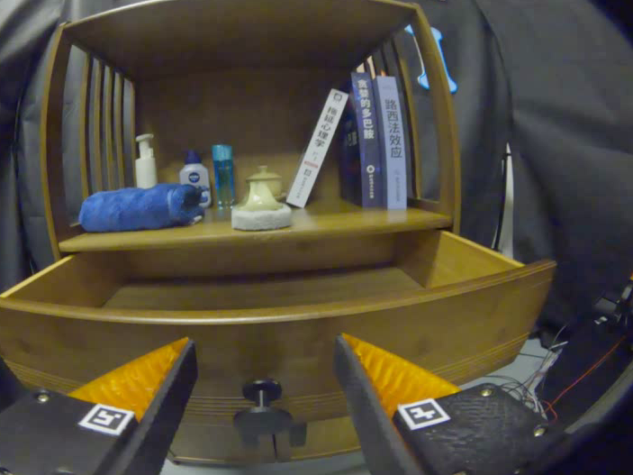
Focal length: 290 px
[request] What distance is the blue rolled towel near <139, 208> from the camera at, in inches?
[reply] I'd say 13.2 in.
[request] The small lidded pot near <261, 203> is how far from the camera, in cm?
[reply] Close to 34.2 cm.
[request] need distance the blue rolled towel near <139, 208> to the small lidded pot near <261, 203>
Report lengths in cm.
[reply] I get 16.7 cm.
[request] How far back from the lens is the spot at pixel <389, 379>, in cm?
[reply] I'd estimate 10.8 cm.
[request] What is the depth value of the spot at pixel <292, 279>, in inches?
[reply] 18.1 in or so.
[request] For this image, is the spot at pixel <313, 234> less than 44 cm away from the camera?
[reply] yes
